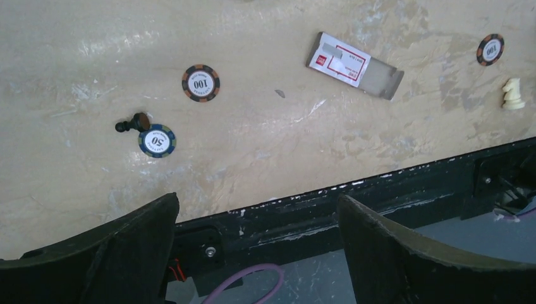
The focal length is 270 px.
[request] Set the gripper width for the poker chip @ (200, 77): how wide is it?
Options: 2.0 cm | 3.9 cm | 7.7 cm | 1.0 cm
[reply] 3.9 cm
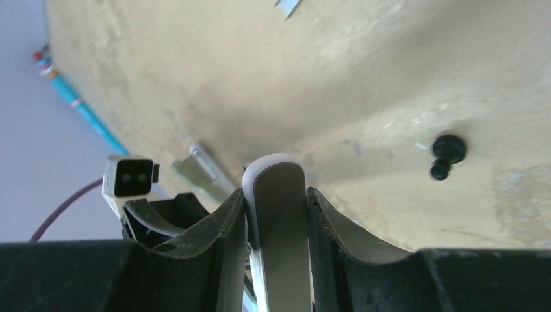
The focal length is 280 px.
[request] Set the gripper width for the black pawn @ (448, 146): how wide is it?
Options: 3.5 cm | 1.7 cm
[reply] 1.7 cm
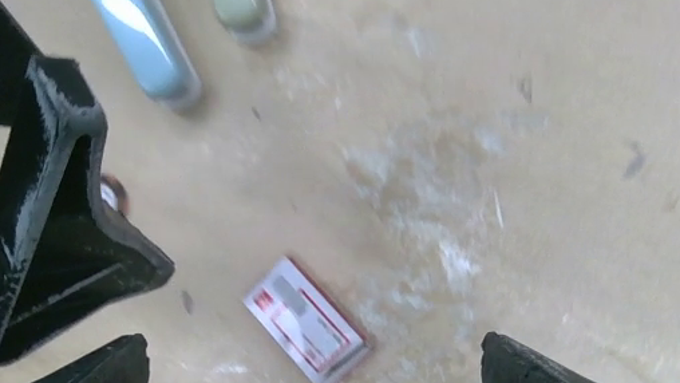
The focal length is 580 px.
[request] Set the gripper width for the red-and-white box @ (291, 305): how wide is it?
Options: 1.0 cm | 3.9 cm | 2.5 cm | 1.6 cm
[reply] 3.9 cm
